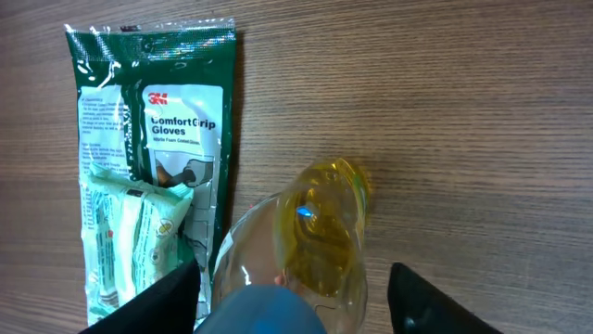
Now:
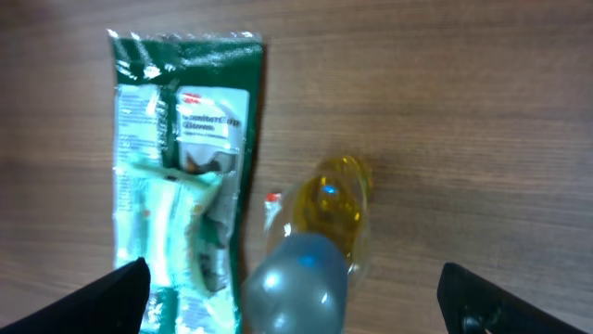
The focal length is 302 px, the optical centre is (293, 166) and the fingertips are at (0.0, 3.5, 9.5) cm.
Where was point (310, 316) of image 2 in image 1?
out of view
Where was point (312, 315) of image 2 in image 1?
out of view
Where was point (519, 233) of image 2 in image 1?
[555, 245]
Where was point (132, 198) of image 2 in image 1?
[94, 216]
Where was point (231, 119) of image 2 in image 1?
[204, 121]
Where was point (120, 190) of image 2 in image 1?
[87, 206]
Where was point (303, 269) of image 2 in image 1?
out of view
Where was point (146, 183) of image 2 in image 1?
[109, 199]
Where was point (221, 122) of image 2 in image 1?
[194, 124]
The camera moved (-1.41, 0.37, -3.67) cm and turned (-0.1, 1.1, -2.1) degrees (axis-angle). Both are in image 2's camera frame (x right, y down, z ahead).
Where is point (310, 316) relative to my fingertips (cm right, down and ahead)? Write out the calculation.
In image 1: out of view, so can't triangulate
Estimated depth ≈ 8.3 cm
Right of the camera = (x − centre x) × depth ÷ focal length = (310 − 293) × 8.3 ÷ 302 = 0.5 cm
Down from the camera = (y − centre y) × depth ÷ focal length = (316 − 166) × 8.3 ÷ 302 = 4.1 cm
Offset = (right, down, depth) − fingertips = (0.5, 4.1, 8.3) − (0.0, 3.5, 9.5) = (0.5, 0.6, -1.2) cm
Between the fingers? yes
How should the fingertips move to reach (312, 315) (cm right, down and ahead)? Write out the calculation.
In image 1: out of view, so can't triangulate
Estimated depth ≈ 8.3 cm
Right of the camera = (x − centre x) × depth ÷ focal length = (312 − 293) × 8.3 ÷ 302 = 0.5 cm
Down from the camera = (y − centre y) × depth ÷ focal length = (315 − 166) × 8.3 ÷ 302 = 4.1 cm
Offset = (right, down, depth) − fingertips = (0.5, 4.1, 8.3) − (0.0, 3.5, 9.5) = (0.5, 0.6, -1.2) cm
Between the fingers? yes
